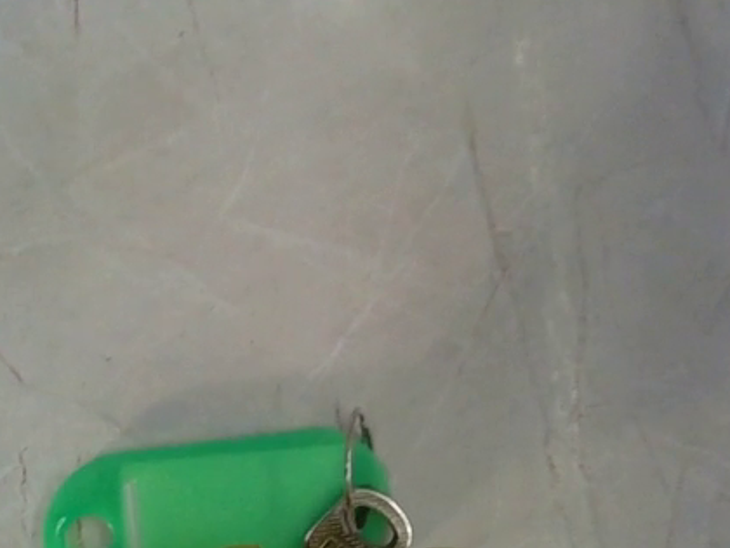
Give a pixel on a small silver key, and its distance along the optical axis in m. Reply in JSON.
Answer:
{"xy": [353, 547], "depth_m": 0.094}

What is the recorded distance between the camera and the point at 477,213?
114 mm

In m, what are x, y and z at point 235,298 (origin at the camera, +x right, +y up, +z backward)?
(-0.019, -0.004, -0.102)

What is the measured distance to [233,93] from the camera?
0.351 feet

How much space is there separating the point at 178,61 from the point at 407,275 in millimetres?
48

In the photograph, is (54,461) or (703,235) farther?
(703,235)

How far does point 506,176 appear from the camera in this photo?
117 mm

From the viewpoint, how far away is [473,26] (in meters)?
0.12

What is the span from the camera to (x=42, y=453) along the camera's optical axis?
9.1 centimetres

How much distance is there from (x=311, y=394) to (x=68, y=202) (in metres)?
0.04

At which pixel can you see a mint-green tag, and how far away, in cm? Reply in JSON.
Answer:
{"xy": [212, 507], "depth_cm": 9.2}

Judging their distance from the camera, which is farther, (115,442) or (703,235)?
(703,235)

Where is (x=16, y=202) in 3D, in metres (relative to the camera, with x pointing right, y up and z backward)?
(-0.050, 0.010, -0.096)

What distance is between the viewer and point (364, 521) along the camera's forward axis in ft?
0.32

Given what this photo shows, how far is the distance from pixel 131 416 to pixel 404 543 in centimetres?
4.3

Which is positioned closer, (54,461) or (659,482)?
(54,461)

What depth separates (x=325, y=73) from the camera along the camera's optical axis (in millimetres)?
112

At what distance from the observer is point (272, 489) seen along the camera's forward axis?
3.71 inches
